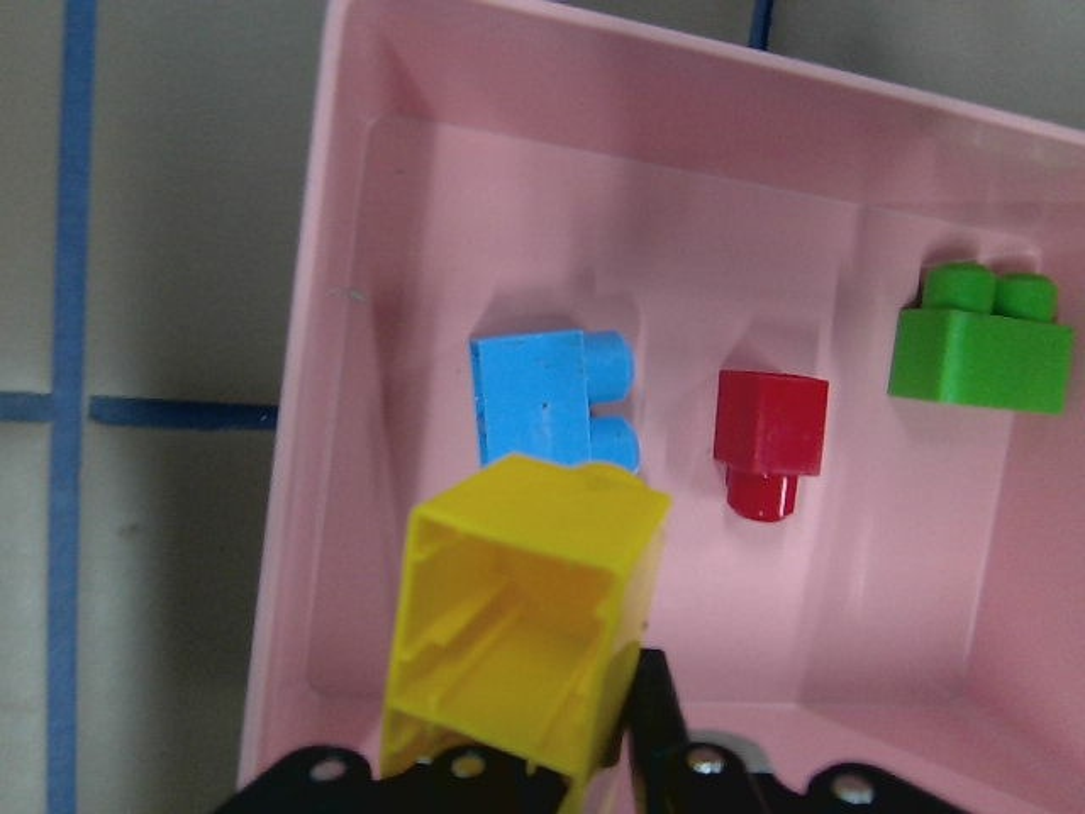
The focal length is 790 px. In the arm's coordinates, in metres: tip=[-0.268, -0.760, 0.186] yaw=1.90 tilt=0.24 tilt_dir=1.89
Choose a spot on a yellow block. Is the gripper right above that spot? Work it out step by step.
Yellow block: pixel (545, 611)
Spot straight below the gripper: (482, 502)
Error right in the image ≈ -0.017 m, after correcting for the viewing angle (in raw pixels, the point is right of the landing spot)
Error up in the image ≈ 0.025 m, after correcting for the viewing angle (in raw pixels, the point is below the landing spot)
Image right, in the arm's axes = (cos(yaw), sin(yaw)) = (cos(1.90), sin(1.90)) = (-0.323, 0.946)
Image up, in the arm's axes = (-sin(yaw), cos(yaw)) = (-0.946, -0.323)
Move = error right × image right + error up × image up = -0.017 × (-0.323, 0.946) + 0.025 × (-0.946, -0.323) = (-0.018, -0.024) m
Target = tip + move = (-0.268, -0.760) + (-0.018, -0.024) = (-0.286, -0.784) m
Distance to move = √((-0.018)² + (-0.024)²) = 0.030 m
Lined up (within 0.02 m)? 0.030 ≥ 0.02, so no
